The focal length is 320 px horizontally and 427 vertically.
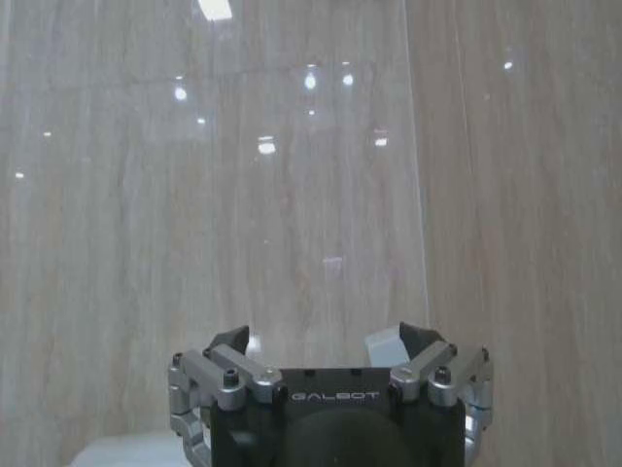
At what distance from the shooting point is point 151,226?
560 millimetres

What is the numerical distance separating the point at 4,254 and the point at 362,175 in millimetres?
650

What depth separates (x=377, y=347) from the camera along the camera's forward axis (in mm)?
489

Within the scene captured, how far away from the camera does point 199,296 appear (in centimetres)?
53.2

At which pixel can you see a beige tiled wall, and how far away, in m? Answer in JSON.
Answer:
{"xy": [292, 174], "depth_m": 0.564}

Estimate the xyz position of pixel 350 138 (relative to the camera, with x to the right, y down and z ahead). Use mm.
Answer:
(62, -139, 570)

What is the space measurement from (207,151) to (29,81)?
1.288ft

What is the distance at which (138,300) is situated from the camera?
0.536 metres

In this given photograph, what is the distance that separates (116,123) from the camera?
602 millimetres

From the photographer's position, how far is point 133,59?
0.626 metres

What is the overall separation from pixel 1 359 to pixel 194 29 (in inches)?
21.90

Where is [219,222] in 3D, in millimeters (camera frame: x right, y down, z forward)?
(-169, -25, 554)

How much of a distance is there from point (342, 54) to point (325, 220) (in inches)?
9.80

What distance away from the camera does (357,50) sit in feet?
1.977

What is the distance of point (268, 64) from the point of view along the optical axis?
1.995 feet
